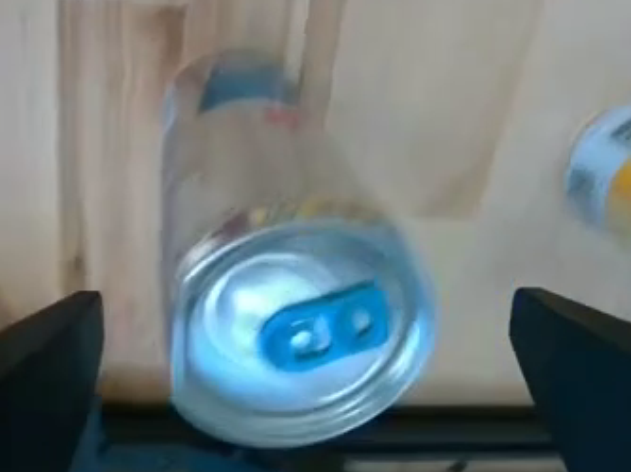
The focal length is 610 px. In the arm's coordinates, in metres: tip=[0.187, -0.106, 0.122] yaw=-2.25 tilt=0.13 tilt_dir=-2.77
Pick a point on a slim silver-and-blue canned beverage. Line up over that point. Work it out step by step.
Slim silver-and-blue canned beverage: pixel (297, 289)
Spot straight below the gripper: (311, 311)
Gap right in the picture ≈ -0.002 m
Gap up in the picture ≈ 0.005 m
Picture right, in the arm's axes = (cos(yaw), sin(yaw)) = (cos(-2.25), sin(-2.25)) = (-0.628, -0.778)
Picture up, in the arm's axes = (-sin(yaw), cos(yaw)) = (0.778, -0.628)
Move = gap right × picture right + gap up × picture up = -0.002 × (-0.628, -0.778) + 0.005 × (0.778, -0.628) = (0.005, -0.002) m
Goal = tip + move = (0.187, -0.106) + (0.005, -0.002) = (0.192, -0.108) m
Length of the move = √(0.005² + (-0.002)²) = 0.005 m
Lined up before moving (within 0.02 m)? 0.005 < 0.02, so yes
